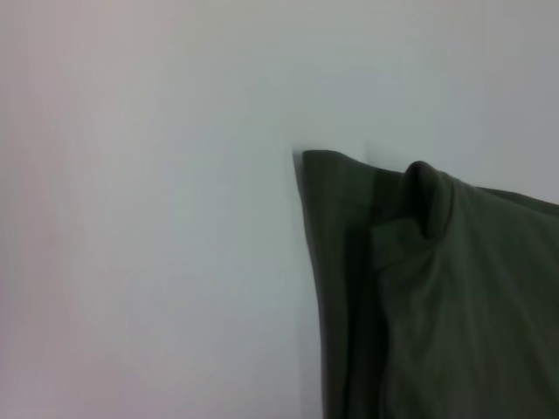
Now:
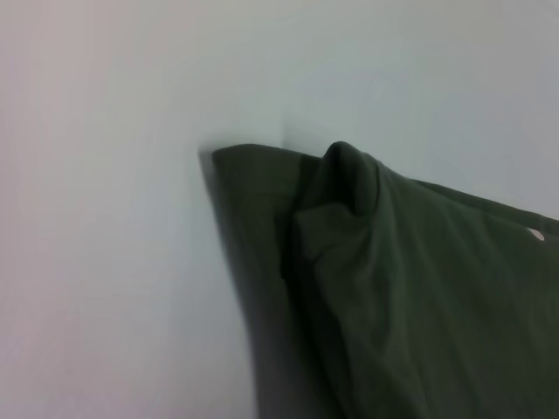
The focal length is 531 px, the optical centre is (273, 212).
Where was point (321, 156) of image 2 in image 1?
[402, 172]
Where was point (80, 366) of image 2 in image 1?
[209, 364]
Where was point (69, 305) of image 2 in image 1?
[198, 311]
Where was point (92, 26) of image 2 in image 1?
[202, 67]
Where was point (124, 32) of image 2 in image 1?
[228, 70]
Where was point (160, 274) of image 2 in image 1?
[268, 284]
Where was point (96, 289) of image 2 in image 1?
[218, 297]
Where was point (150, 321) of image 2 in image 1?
[263, 325]
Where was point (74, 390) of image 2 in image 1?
[206, 385]
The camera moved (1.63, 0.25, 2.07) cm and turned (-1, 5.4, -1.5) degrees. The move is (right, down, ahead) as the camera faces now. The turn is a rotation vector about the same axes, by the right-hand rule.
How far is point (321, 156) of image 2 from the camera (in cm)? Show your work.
In image 1: (402, 172)
Lens distortion: small
Without the rotation = (402, 172) rotated by (1, -5.4, 1.5) degrees = (351, 166)
Disparity in x = 351 - 321 = 30 px
Pixels from centre = 351 - 273 = 78 px
Depth = (focal length * move right - pixels from centre * move ahead) / disparity = (531 * 1.63 - 78 * 2.07) / 30 = (865.53 - 161.46) / 30 = 704.07 / 30 = 23.5 cm
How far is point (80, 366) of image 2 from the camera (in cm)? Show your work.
In image 1: (209, 364)
Lens distortion: small
Without the rotation = (209, 364) rotated by (1, -5.4, 1.5) degrees = (154, 354)
Disparity in x = 154 - 80 = 74 px
Pixels from centre = 154 - 273 = -119 px
Depth = (focal length * move right - pixels from centre * move ahead) / disparity = (531 * 1.63 - (-119) * 2.07) / 74 = (865.53 - (-246.33)) / 74 = 1111.86 / 74 = 15.0 cm
